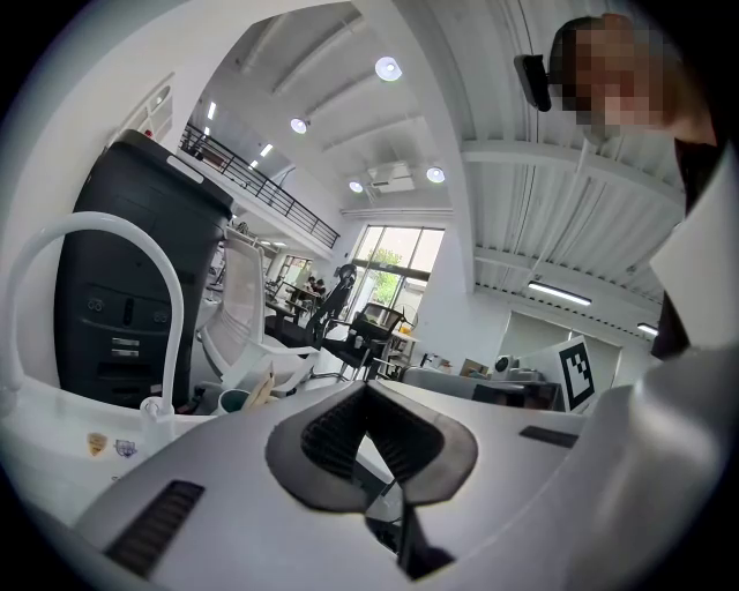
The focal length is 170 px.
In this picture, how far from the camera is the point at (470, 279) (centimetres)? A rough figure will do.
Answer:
331
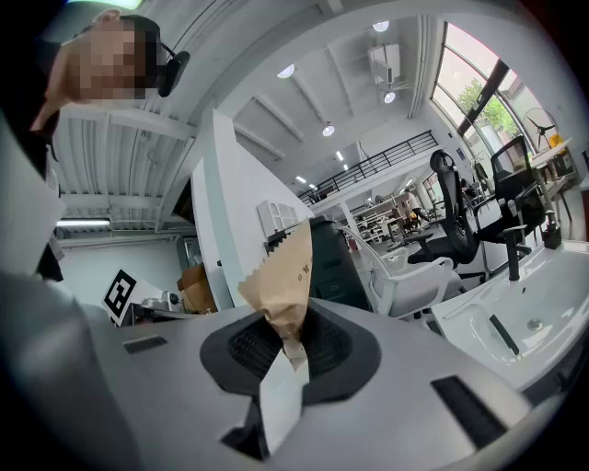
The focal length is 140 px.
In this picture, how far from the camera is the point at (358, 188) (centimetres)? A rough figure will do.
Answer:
463
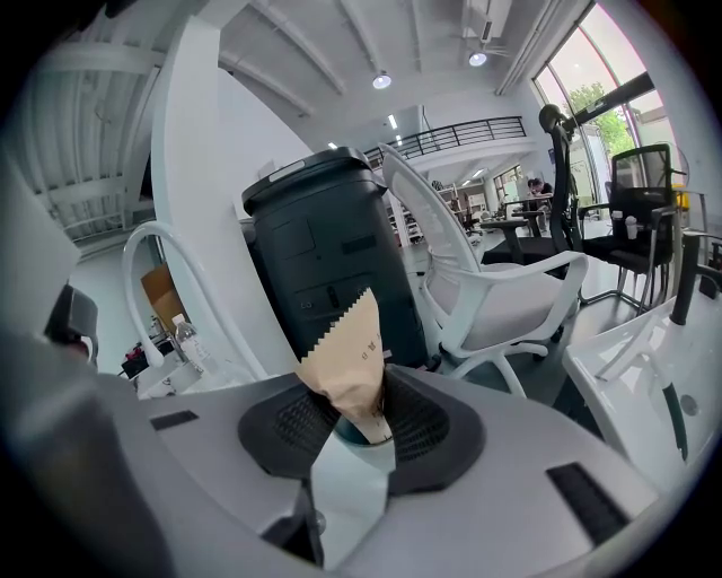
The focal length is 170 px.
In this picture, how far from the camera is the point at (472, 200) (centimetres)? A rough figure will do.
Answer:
452
